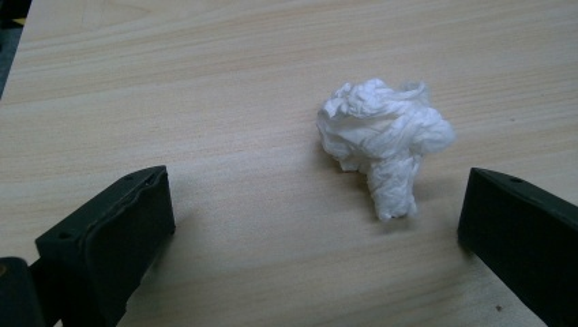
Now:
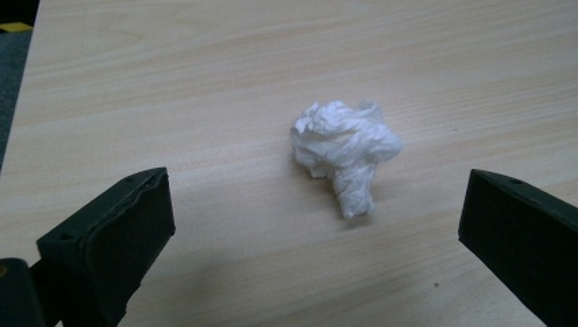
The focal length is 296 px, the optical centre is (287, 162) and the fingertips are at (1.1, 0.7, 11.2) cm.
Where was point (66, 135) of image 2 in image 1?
[58, 116]
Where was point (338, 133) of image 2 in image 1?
[378, 117]
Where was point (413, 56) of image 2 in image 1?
[458, 36]
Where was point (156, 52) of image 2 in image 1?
[163, 27]
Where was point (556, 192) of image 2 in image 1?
out of view
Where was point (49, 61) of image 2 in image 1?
[45, 36]
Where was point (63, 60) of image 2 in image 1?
[61, 35]
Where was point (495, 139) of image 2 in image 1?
[563, 132]
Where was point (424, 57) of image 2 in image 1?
[471, 37]
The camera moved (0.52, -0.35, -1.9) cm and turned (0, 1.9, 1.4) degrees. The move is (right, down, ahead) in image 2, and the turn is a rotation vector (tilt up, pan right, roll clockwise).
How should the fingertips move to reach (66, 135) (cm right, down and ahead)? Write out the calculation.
In image 1: (58, 116)
Lens distortion: small
Without the rotation = (58, 116) rotated by (0, -1.9, -1.4) degrees = (41, 121)
Disparity in x = 41 - 66 = -25 px
Pixels from centre = 41 - 287 = -246 px
Depth = (focal length · move right - pixels from centre · move ahead) / disparity = (296 · 0.52 - (-246) · (-1.9)) / (-25) = (153.92 - 467.4) / (-25) = -313.48 / (-25) = 12.5 cm
Right of the camera ≈ -9.5 cm
Down from the camera ≈ -1.2 cm
From the fingertips = (right, down, depth) - fingertips = (-9.5, -1.2, 12.5) - (1.1, 0.7, 11.2) = (-10.6, -1.9, 1.3) cm
Between the fingers? no
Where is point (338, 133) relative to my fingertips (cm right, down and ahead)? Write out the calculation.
In image 1: (378, 117)
Lens distortion: small
Without the rotation = (378, 117) rotated by (0, -1.9, -1.4) degrees = (366, 115)
Disparity in x = 366 - 338 = 28 px
Pixels from centre = 366 - 287 = 79 px
Depth = (focal length · move right - pixels from centre · move ahead) / disparity = (296 · 0.52 - 79 · (-1.9)) / 28 = (153.92 - (-150.1)) / 28 = 304.02 / 28 = 10.9 cm
Right of the camera = (x - centre x) · depth / focal length = (338 - 287) · 10.9 / 296 = 1.9 cm
Down from the camera = (y - centre y) · depth / focal length = (133 - 162) · 10.9 / 296 = -1.1 cm
From the fingertips = (right, down, depth) - fingertips = (1.9, -1.1, 10.9) - (1.1, 0.7, 11.2) = (0.8, -1.8, -0.3) cm
Between the fingers? maybe
